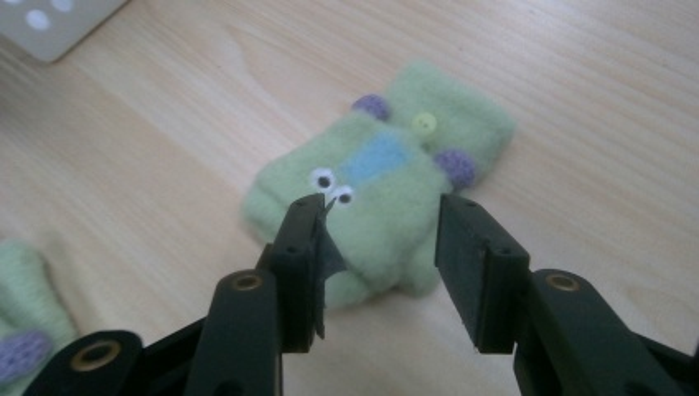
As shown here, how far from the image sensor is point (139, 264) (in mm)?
155

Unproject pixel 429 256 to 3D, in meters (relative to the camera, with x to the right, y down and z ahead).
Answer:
(0.031, 0.022, 0.136)

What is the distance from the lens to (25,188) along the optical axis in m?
0.17

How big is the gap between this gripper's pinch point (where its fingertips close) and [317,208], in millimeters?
26

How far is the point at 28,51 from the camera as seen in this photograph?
0.20 m

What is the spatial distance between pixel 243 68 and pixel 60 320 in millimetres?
142

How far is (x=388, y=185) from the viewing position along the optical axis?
0.14 meters

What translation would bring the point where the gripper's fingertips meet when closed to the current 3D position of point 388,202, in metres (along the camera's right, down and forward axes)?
(0.006, -0.005, 0.023)

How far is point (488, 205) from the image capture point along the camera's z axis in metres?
0.16

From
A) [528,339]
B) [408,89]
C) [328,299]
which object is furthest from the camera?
[408,89]

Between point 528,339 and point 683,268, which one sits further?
point 683,268

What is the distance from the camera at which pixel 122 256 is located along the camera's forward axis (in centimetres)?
15.7

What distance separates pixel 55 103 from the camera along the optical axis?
18.8cm

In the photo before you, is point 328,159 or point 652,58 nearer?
point 328,159

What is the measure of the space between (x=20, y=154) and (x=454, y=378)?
0.23m

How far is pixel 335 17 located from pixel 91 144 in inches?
5.66

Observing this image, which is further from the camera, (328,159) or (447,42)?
(447,42)

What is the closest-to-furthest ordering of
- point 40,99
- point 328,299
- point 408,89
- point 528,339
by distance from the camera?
point 528,339
point 328,299
point 408,89
point 40,99

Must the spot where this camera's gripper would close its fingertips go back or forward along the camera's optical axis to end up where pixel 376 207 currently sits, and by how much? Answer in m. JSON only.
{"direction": "forward", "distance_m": 0.022}

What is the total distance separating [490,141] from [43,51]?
0.23 meters

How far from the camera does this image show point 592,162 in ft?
0.53

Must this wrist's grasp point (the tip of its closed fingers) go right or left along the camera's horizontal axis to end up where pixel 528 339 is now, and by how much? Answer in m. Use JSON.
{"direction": "right", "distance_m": 0.025}

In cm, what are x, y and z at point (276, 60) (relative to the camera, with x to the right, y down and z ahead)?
(-3.9, -7.3, 19.1)

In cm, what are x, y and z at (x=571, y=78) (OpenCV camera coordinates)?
(11.2, -6.0, 17.9)

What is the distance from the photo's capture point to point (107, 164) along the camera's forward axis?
0.569 ft

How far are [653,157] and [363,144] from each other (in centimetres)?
13.4

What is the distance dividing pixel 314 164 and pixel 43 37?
0.541 ft
